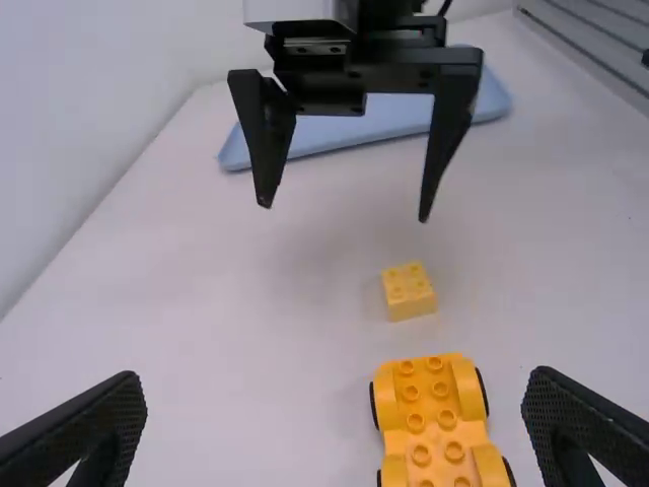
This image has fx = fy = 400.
width across the small yellow plastic block at <411, 298> - 3.2 cm
